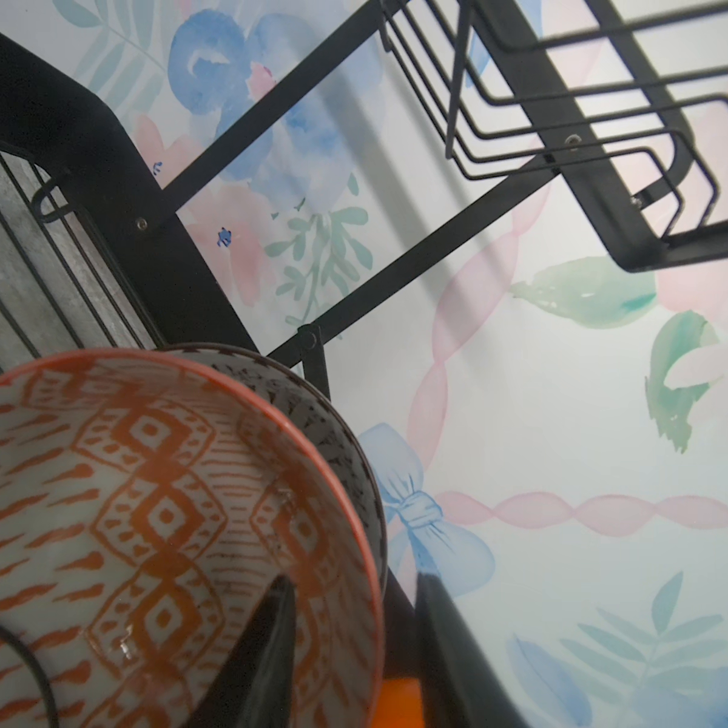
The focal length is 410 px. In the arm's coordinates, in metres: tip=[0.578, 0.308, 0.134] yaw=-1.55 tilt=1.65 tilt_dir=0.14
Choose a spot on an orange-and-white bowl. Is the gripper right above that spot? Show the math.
Orange-and-white bowl: at (108, 535)
Spot straight below the gripper: (364, 597)
Error right in the image ≈ -0.036 m
Error up in the image ≈ 0.035 m
Image right, in the arm's axes = (cos(yaw), sin(yaw)) = (cos(-1.55), sin(-1.55)) = (0.021, -1.000)
Image up, in the arm's axes = (-sin(yaw), cos(yaw)) = (1.000, 0.021)
Move = error right * image right + error up * image up = -0.036 * (0.021, -1.000) + 0.035 * (1.000, 0.021) = (0.034, 0.037) m
New position = tip + move = (0.578, 0.308) + (0.034, 0.037) = (0.612, 0.345) m
Length of the move = sqrt(0.034^2 + 0.037^2) = 0.050 m
Lined up (within 0.02 m)? 0.050 >= 0.02, so no
